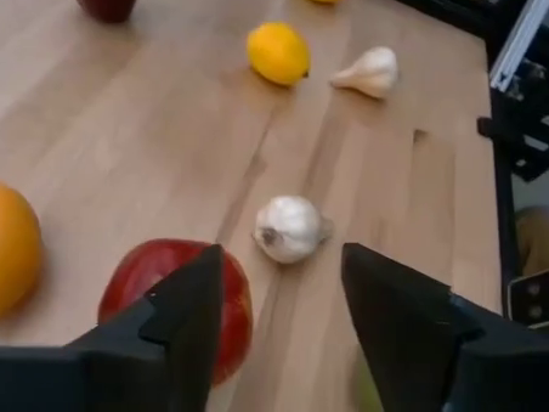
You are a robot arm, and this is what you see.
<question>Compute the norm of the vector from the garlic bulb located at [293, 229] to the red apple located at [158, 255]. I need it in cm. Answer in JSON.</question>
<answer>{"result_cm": 10.0}</answer>
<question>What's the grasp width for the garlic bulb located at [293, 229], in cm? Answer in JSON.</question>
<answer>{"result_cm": 4.5}</answer>
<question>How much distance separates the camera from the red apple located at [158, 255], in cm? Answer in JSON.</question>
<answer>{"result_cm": 18.5}</answer>
